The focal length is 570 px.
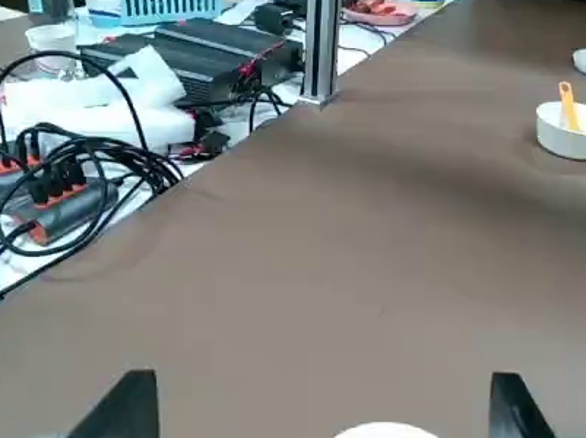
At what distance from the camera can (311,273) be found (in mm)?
547

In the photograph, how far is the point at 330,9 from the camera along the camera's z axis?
0.826m

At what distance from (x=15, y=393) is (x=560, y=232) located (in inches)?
21.15

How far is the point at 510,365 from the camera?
17.70 inches

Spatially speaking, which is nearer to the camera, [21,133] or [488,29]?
[21,133]

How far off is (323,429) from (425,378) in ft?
0.303

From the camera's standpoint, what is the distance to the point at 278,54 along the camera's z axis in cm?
95.2

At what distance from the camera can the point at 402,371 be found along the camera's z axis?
44.7 centimetres

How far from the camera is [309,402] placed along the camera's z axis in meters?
0.423

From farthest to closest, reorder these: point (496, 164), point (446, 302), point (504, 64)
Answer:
point (504, 64) > point (496, 164) > point (446, 302)

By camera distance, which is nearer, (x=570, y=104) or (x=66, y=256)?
(x=66, y=256)

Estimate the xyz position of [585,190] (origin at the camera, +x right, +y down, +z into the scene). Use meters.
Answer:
(0.373, -0.036, 0.685)

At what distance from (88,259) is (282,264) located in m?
0.184

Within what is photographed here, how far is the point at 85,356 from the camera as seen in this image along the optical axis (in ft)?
1.517

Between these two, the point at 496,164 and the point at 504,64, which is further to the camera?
the point at 504,64

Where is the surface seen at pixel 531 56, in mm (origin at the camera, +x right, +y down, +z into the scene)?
(511, -351, 1154)

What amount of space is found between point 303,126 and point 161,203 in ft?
0.875

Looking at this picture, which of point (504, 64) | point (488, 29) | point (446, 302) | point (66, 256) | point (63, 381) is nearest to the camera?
point (63, 381)

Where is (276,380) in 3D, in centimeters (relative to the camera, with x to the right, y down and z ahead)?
(-1.1, 12.3, 44.0)

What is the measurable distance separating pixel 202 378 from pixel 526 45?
1.104 metres

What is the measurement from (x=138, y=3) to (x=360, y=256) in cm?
87.7

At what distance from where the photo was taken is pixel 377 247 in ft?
1.907

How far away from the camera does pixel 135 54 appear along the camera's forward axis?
0.862m
